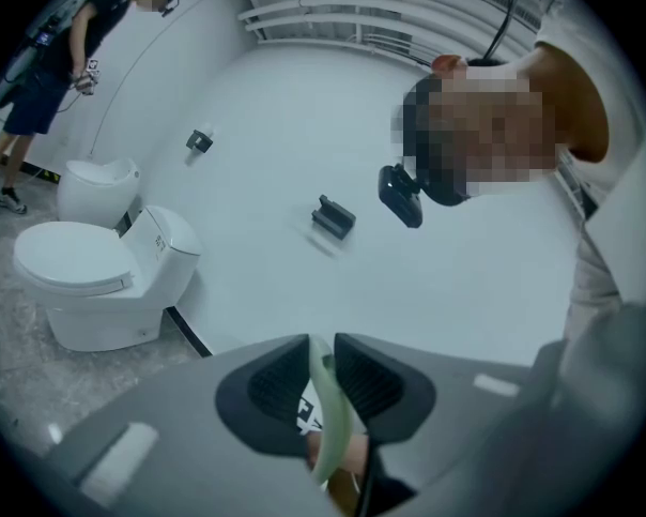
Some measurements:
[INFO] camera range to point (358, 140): 28.7 in
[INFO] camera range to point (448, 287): 24.6 in
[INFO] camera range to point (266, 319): 28.2 in
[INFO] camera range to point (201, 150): 33.7 in
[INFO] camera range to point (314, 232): 28.4 in
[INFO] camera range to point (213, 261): 30.7 in
